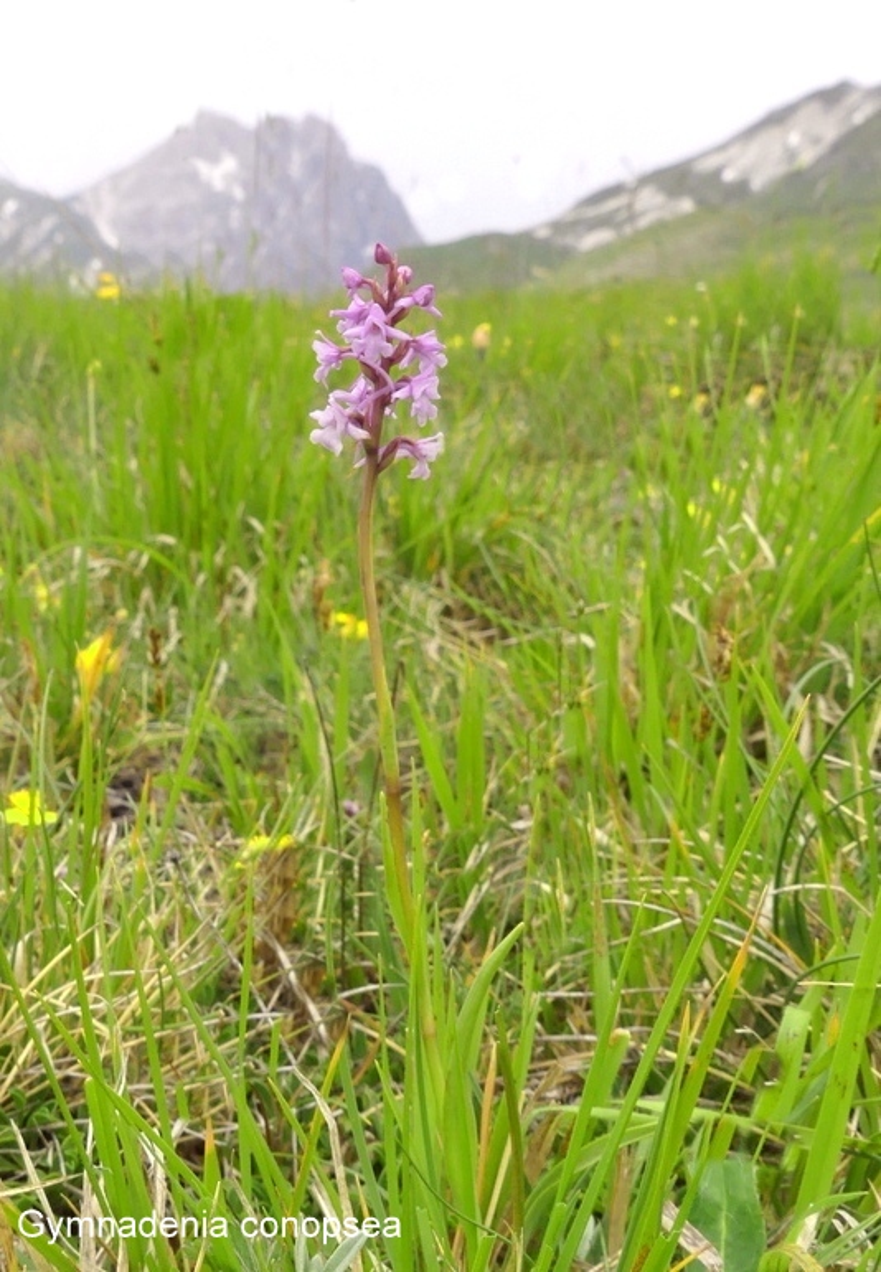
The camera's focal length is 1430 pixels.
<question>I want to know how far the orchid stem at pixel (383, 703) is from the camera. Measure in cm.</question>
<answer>42.0 cm</answer>
